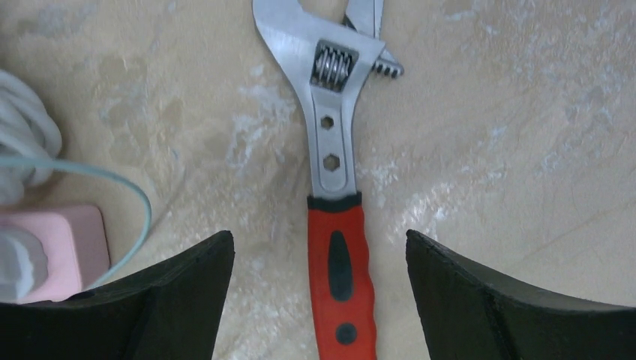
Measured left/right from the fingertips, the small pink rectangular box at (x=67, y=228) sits 12.0 cm to the left.
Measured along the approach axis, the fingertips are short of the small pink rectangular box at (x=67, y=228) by 0.7 cm.
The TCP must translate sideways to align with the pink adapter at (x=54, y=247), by 12.7 cm to the left.
